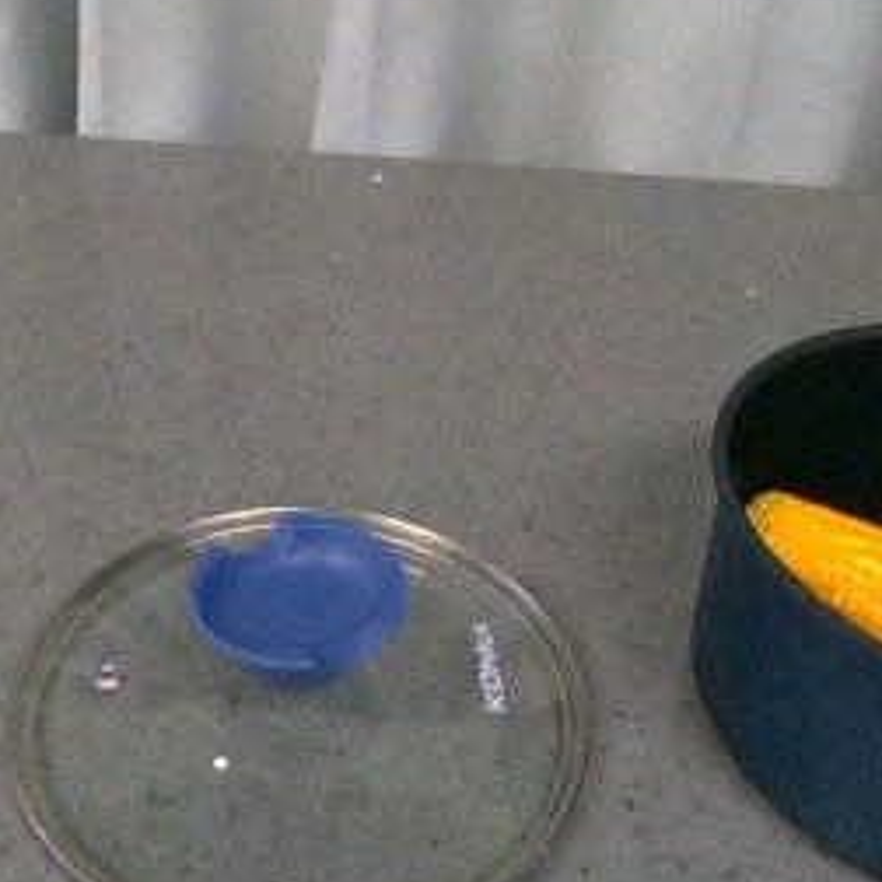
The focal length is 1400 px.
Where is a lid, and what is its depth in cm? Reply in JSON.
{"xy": [250, 817], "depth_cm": 38.3}
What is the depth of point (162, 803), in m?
0.388
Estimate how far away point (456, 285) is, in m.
0.644
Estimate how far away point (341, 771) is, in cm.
39.8
